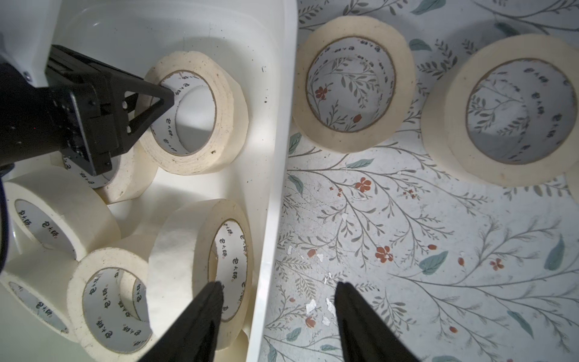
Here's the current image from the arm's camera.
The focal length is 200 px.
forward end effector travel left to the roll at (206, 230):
5.9 centimetres
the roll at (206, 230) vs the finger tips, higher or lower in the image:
higher
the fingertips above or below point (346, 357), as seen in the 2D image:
above
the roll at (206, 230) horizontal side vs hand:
left
